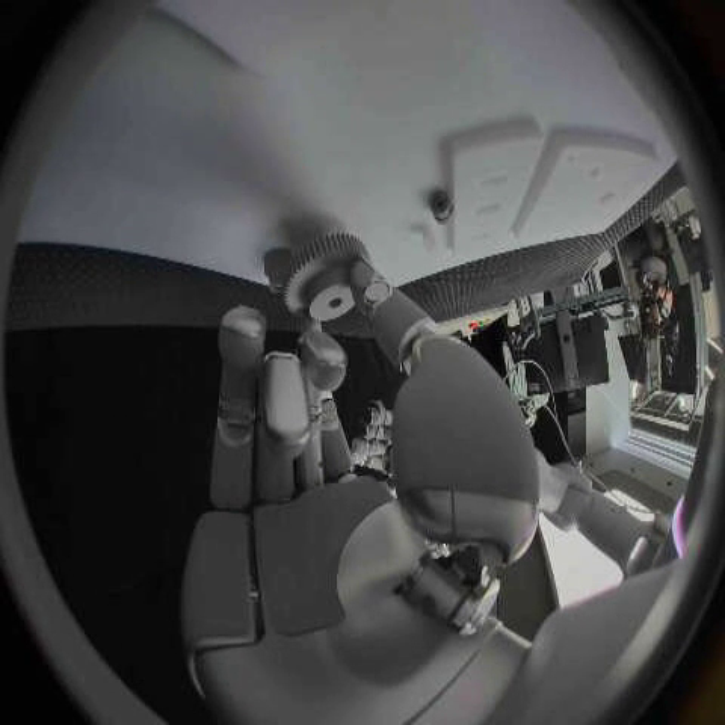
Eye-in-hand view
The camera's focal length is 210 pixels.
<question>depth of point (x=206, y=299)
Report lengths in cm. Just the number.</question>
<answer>15.3</answer>
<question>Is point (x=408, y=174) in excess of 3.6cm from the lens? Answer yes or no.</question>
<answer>yes</answer>
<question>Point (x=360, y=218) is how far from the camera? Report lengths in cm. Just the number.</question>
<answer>11.7</answer>
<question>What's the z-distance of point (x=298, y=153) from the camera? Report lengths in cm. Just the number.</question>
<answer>6.7</answer>
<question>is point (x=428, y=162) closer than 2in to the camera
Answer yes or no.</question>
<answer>no</answer>
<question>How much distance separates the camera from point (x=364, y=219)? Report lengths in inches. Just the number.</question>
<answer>4.7</answer>
